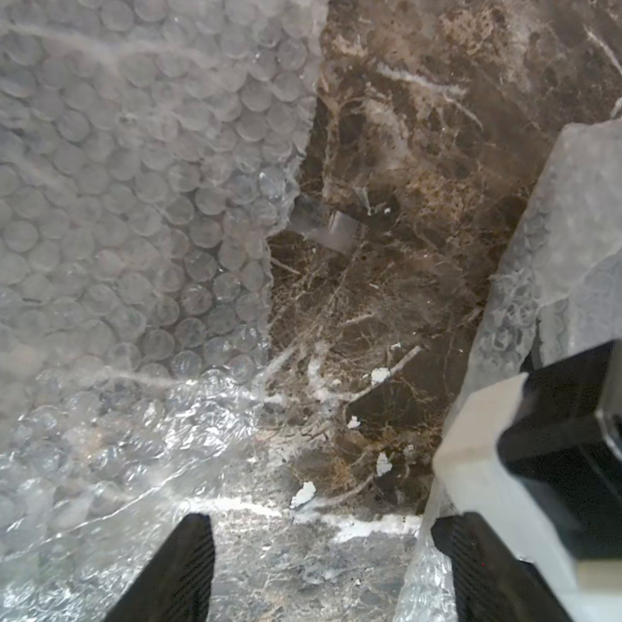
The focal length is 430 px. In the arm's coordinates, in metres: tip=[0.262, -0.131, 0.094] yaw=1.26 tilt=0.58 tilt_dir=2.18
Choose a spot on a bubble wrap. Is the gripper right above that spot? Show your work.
Bubble wrap: pixel (20, 100)
Spot straight below the gripper: (251, 425)
Error right in the image ≈ -0.076 m
Error up in the image ≈ 0.109 m
Image right, in the arm's axes = (cos(yaw), sin(yaw)) = (cos(1.26), sin(1.26)) = (0.306, 0.952)
Image up, in the arm's axes = (-sin(yaw), cos(yaw)) = (-0.952, 0.306)
Move = error right × image right + error up × image up = -0.076 × (0.306, 0.952) + 0.109 × (-0.952, 0.306) = (-0.127, -0.039) m
Target = tip + move = (0.262, -0.131) + (-0.127, -0.039) = (0.135, -0.170) m
Distance to move = √((-0.127)² + (-0.039)²) = 0.133 m
Lined up (within 0.02 m)? 0.133 ≥ 0.02, so no
